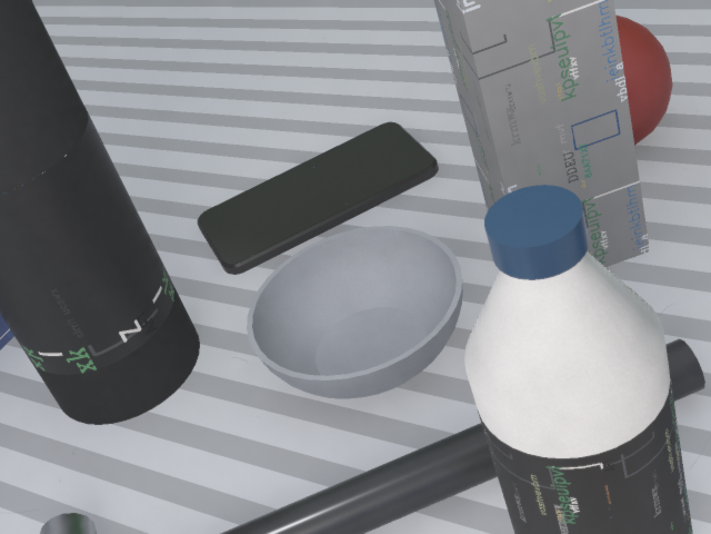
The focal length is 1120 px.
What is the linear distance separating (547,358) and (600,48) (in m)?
0.21

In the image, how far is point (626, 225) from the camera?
580 mm

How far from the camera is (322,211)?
688 millimetres

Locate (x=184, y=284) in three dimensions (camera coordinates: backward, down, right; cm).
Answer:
(-68.5, 1.1, -10.4)

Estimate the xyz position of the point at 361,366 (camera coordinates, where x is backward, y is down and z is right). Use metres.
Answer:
(-0.582, 0.051, 0.003)

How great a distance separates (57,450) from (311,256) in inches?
6.80

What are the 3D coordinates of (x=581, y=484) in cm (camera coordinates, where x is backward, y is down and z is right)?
(-37.4, 7.2, 7.5)

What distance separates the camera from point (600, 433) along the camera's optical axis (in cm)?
35.9

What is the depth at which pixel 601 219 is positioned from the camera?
57.4 cm

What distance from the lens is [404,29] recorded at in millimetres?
853

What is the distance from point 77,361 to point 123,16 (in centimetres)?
52.9

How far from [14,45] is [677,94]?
0.40m

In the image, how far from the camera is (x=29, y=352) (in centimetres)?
58.6

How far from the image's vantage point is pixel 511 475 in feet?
1.28

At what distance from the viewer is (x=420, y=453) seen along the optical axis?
49.9 centimetres

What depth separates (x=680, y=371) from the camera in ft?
1.64
